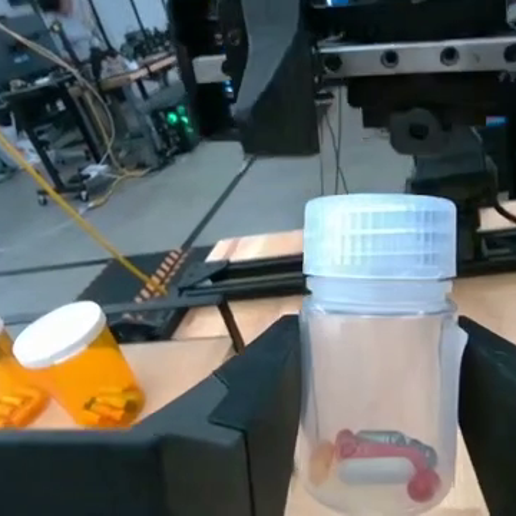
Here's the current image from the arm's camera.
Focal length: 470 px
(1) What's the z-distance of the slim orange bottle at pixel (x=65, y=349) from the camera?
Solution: ~0.227 m
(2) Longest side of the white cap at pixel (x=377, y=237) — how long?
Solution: ~0.032 m
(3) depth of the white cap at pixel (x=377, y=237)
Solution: ~0.092 m
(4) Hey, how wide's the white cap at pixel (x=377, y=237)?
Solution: ~0.016 m
